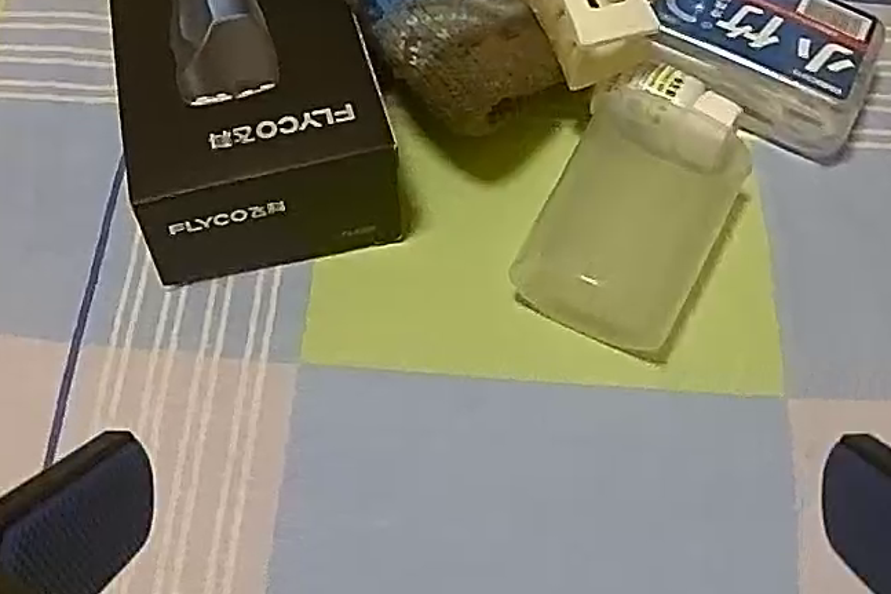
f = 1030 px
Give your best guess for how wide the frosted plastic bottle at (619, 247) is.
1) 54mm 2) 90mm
1
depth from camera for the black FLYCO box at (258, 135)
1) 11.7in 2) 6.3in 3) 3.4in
1
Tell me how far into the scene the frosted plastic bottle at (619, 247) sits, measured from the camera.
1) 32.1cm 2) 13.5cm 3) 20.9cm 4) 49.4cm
1
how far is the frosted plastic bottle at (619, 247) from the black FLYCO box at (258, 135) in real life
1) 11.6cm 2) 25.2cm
1
